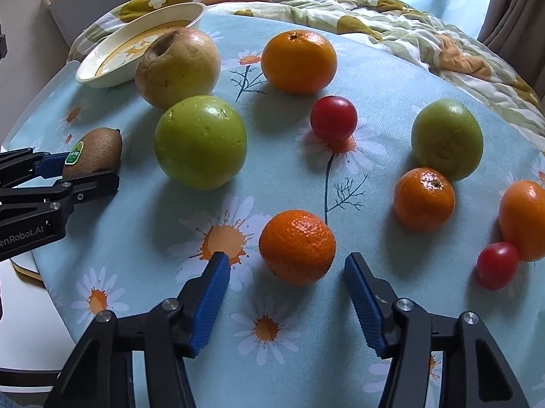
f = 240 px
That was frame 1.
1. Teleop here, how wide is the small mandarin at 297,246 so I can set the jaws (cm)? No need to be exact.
Around 3 cm
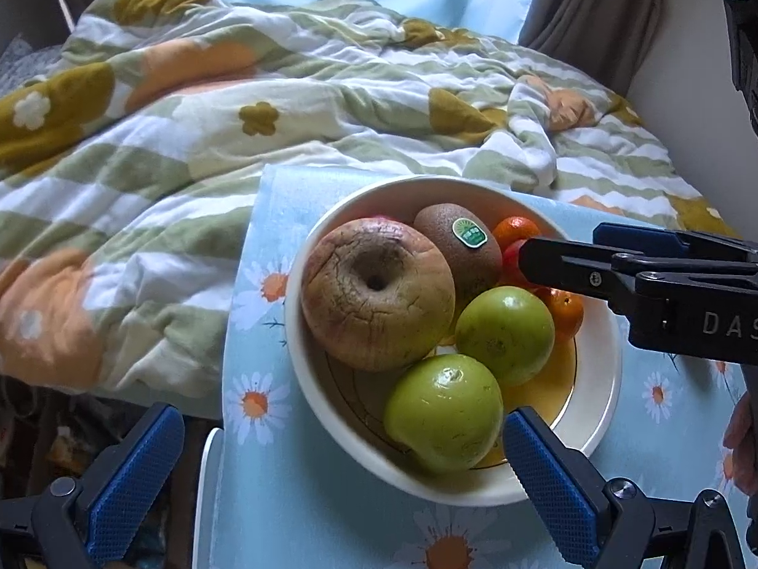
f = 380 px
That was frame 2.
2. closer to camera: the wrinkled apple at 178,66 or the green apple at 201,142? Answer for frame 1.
The green apple
